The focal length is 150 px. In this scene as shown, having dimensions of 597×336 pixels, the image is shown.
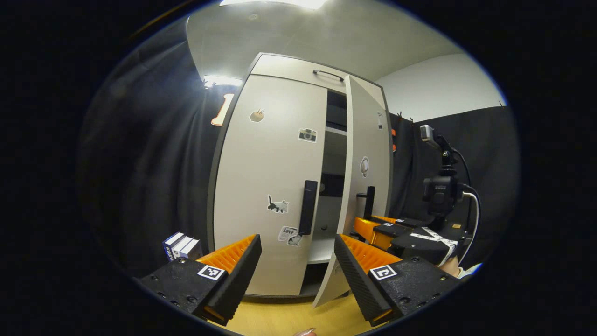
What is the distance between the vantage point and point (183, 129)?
2.332ft

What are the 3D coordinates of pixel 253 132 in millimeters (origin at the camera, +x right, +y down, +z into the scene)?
(-108, -101, 342)

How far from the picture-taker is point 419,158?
0.930 meters

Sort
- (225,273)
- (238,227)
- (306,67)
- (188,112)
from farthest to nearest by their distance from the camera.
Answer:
(188,112), (306,67), (238,227), (225,273)

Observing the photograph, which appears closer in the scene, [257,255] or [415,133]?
[257,255]

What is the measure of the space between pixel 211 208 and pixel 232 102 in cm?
30.8

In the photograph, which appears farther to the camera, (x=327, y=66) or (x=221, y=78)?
(x=221, y=78)

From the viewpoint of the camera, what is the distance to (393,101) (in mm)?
1396

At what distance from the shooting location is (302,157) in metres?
0.365

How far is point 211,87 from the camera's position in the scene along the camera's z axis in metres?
0.865

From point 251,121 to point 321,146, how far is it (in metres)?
0.195

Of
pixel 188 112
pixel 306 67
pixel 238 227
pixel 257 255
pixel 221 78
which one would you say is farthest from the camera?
pixel 221 78

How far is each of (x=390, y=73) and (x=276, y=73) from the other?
2114 millimetres

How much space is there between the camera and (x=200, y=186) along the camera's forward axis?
77.6 cm

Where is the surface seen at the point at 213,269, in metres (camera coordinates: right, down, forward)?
(-0.055, 0.074, 0.065)

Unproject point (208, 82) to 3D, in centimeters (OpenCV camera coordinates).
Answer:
(-72.2, -79.5, 85.0)

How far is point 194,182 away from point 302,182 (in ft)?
2.545

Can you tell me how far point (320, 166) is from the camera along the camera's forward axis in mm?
373

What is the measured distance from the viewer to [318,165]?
0.373m

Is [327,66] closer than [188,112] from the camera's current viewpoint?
Yes

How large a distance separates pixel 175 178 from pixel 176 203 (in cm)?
18.2

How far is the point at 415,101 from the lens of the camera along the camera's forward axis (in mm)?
1077

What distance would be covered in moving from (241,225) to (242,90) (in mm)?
404
